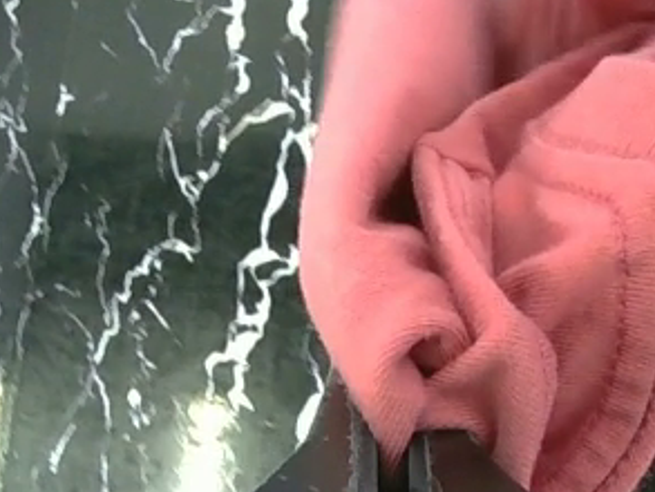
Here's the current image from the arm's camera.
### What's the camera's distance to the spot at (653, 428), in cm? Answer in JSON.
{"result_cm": 12.5}

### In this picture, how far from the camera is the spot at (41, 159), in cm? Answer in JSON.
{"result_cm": 48.3}

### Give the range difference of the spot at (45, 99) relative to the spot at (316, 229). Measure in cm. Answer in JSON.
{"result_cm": 35.8}

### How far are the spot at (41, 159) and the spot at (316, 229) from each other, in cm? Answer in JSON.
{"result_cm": 38.9}

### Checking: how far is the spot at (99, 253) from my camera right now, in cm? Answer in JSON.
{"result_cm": 47.0}

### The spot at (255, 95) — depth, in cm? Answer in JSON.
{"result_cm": 45.3}

